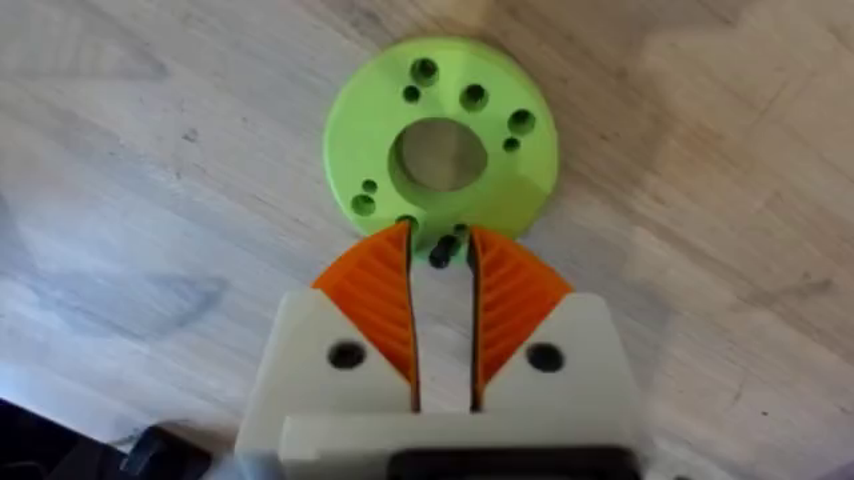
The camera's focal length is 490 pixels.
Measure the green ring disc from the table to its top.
21 mm.
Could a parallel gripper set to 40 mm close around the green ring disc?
No.
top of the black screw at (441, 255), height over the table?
32 mm.
